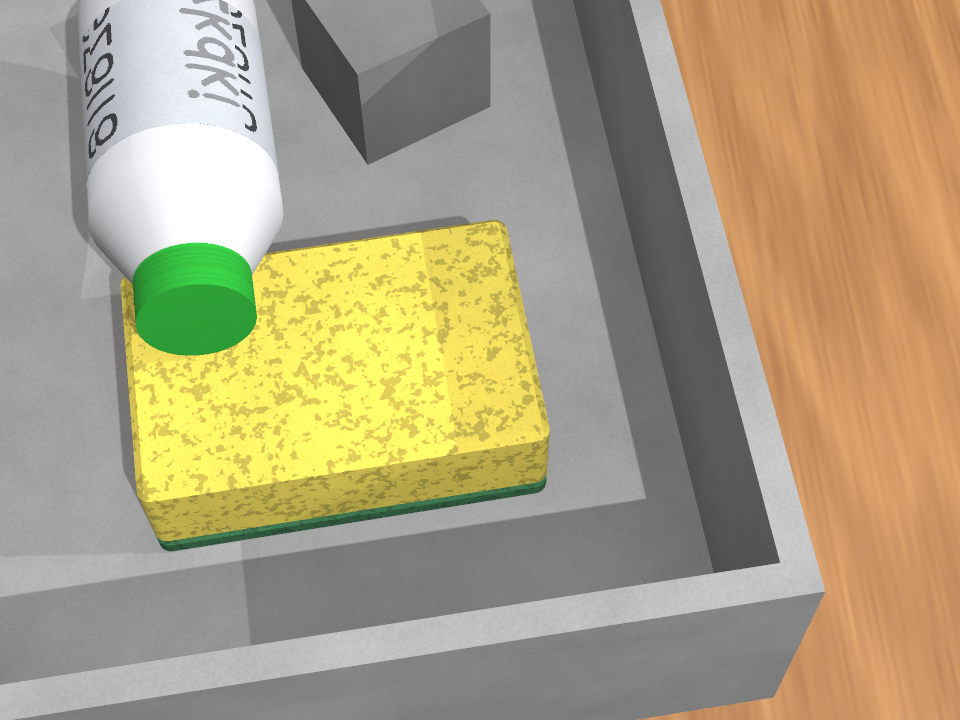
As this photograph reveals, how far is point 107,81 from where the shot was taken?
1.416ft

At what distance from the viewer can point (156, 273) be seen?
405 millimetres

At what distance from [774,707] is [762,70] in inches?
8.10

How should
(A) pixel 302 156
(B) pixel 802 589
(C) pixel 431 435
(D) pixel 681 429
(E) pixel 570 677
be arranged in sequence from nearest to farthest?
(B) pixel 802 589
(E) pixel 570 677
(C) pixel 431 435
(D) pixel 681 429
(A) pixel 302 156

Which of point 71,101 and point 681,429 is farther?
point 71,101

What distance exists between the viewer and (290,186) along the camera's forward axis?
497 millimetres

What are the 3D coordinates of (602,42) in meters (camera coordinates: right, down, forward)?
(0.036, -0.094, 0.488)

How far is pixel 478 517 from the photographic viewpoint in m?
0.44

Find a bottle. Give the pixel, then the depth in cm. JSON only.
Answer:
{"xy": [180, 162], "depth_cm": 41.0}

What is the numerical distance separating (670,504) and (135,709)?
6.30 inches

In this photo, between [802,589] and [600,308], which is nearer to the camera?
[802,589]

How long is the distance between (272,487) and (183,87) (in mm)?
105

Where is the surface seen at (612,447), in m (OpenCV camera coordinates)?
(0.036, 0.024, 0.454)

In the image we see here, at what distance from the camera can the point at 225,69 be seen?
43.4cm

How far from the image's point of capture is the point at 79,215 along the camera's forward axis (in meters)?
0.49

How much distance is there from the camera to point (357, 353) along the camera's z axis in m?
0.43

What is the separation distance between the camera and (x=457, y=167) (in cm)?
49.9

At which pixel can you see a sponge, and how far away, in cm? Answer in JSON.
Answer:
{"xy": [345, 393], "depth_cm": 42.3}

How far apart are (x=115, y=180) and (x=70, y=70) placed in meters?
0.12
